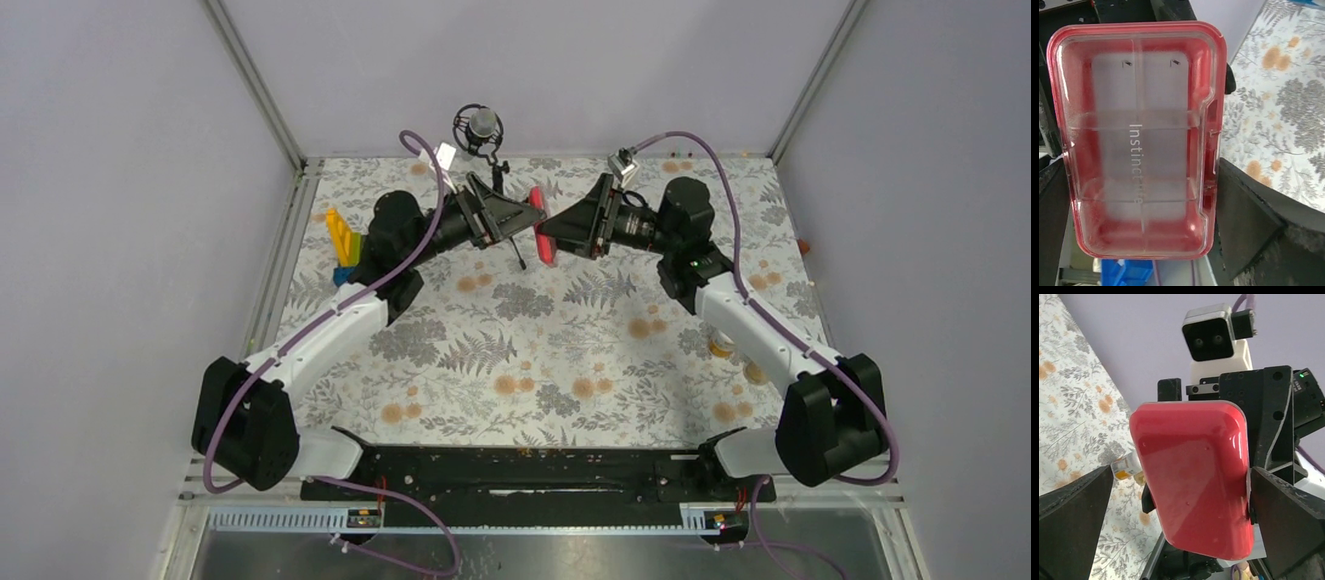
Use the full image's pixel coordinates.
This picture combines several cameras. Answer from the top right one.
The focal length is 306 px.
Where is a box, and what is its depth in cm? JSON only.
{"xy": [1138, 141], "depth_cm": 12.6}
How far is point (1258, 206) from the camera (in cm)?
8.3
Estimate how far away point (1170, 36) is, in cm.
11.1
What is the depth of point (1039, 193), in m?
0.096
